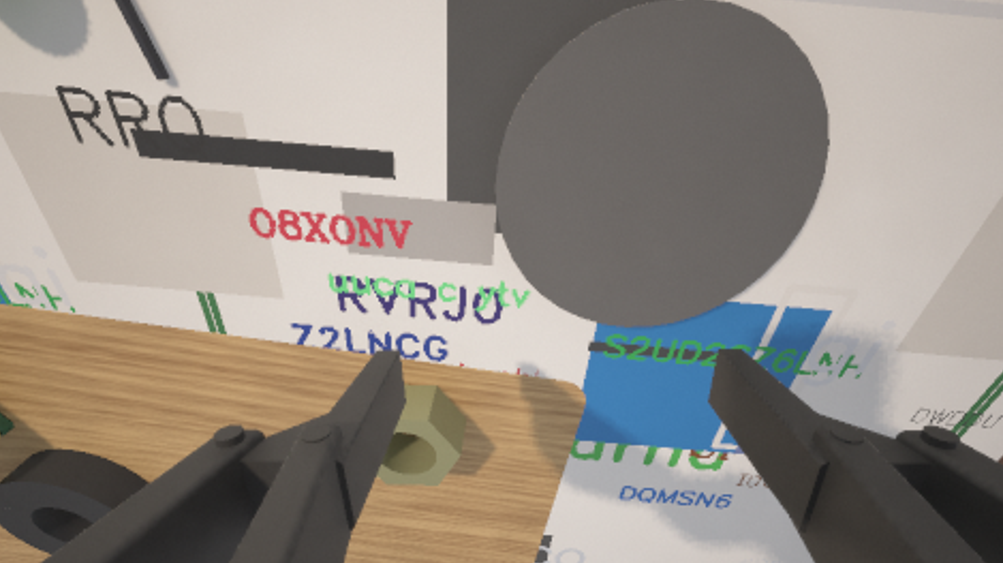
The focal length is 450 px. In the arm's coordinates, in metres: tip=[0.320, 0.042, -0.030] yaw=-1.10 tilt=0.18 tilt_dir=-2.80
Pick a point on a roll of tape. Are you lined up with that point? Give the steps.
Roll of tape: pixel (65, 489)
Where the gripper would land: (549, 283)
Error right in the image ≈ -0.217 m
Error up in the image ≈ -0.100 m
Image right, in the arm's axes = (cos(yaw), sin(yaw)) = (cos(-1.10), sin(-1.10)) = (0.454, -0.891)
Image up, in the arm's axes = (-sin(yaw), cos(yaw)) = (0.891, 0.454)
Move = error right × image right + error up × image up = -0.217 × (0.454, -0.891) + (-0.100) × (0.891, 0.454) = (-0.188, 0.148) m
Target = tip + move = (0.320, 0.042) + (-0.188, 0.148) = (0.132, 0.190) m
Length of the move = √((-0.188)² + 0.148²) = 0.239 m
Lined up (within 0.02 m)? 0.239 ≥ 0.02, so no
